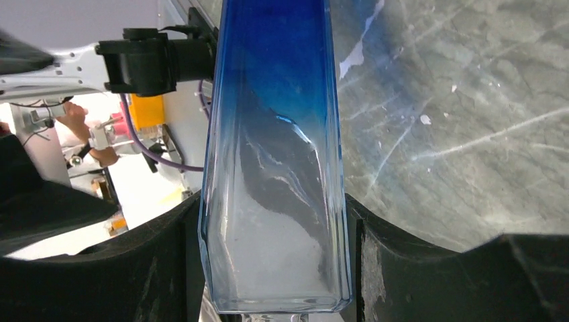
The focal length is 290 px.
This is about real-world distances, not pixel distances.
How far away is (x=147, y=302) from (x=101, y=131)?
943 mm

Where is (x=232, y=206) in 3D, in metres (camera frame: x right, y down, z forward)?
(-0.023, 0.019, 0.116)

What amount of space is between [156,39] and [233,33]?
291mm

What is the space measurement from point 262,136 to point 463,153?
0.468 ft

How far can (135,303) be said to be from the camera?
6.2 cm

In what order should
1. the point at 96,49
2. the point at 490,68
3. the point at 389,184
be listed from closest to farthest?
the point at 490,68 < the point at 389,184 < the point at 96,49

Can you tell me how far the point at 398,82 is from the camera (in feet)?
0.72

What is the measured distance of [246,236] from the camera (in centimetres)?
11.2

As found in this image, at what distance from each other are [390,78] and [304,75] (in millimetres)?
110

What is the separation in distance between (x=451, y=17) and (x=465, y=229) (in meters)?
0.14

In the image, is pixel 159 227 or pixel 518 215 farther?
pixel 518 215

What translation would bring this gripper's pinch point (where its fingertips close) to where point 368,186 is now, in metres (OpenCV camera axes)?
(0.078, 0.006, 0.121)

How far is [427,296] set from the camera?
0.05 metres

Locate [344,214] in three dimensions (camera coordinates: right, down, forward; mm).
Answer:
(20, 20, 108)

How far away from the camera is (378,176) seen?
257mm

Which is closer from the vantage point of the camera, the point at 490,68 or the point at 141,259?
the point at 141,259

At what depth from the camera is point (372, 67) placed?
23.4 centimetres

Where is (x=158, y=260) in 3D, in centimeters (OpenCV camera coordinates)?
(-3.3, 2.5, 7.3)

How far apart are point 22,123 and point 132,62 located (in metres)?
0.68

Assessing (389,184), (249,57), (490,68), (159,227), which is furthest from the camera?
(389,184)

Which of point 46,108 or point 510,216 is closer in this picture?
point 510,216

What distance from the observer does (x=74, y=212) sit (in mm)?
180

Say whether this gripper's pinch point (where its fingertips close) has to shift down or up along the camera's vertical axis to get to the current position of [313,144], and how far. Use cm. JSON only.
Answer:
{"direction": "up", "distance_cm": 2.5}

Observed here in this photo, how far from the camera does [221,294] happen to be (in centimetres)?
10.6

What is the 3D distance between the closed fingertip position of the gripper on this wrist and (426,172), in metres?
0.13

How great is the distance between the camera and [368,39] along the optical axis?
231 mm

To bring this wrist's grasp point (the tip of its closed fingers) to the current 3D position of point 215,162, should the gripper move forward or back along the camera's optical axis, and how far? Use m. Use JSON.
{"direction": "back", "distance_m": 0.026}
